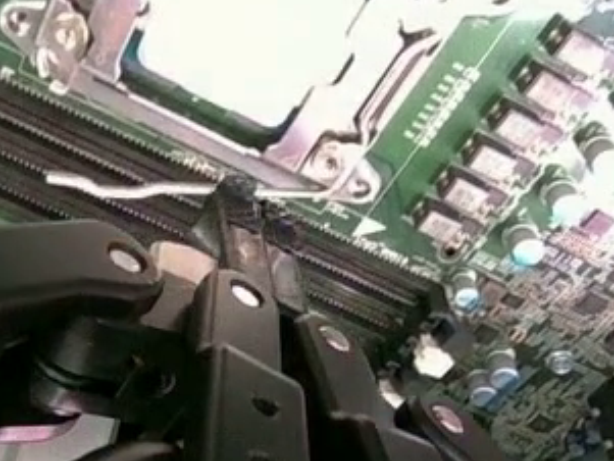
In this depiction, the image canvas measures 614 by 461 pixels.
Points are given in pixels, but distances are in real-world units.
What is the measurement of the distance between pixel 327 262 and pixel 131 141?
62 millimetres

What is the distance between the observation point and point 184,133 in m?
0.20

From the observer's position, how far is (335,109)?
0.643 feet

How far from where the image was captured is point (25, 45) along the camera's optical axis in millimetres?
191

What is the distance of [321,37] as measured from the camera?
7.31 inches

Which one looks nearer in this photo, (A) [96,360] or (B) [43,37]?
(A) [96,360]

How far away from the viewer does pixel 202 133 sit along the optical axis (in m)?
0.20

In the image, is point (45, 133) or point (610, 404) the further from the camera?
point (610, 404)

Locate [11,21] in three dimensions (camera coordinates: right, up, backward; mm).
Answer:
(-70, 50, -188)

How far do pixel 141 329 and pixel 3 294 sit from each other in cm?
2.3

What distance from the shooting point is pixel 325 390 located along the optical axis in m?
0.11

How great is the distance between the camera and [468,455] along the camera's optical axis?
0.375ft

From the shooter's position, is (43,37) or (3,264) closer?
(3,264)

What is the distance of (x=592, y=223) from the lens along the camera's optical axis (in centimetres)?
22.2

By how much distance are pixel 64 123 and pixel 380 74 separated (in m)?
0.08

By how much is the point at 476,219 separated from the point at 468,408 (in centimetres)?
7.0

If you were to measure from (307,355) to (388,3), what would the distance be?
0.311 ft

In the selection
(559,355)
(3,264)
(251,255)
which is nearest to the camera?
(3,264)

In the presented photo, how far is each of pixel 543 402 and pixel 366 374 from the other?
0.502 ft

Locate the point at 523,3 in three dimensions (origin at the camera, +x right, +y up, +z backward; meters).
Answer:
(0.046, 0.049, -0.190)

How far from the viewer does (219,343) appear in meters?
0.10

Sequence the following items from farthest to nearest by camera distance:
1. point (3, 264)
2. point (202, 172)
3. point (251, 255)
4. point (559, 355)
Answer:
point (559, 355) → point (202, 172) → point (251, 255) → point (3, 264)

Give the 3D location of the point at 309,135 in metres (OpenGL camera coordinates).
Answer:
(0.000, 0.023, -0.199)
